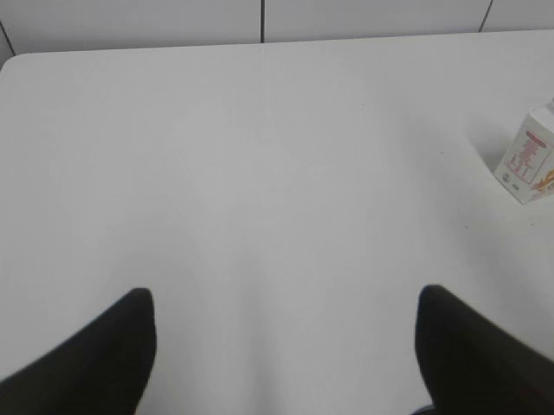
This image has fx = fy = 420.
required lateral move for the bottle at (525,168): right
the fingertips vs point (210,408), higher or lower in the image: higher
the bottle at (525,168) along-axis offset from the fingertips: 30.0 cm
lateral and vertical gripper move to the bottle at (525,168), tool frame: right 23.6 cm / down 5.1 cm
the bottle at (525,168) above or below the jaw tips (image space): above
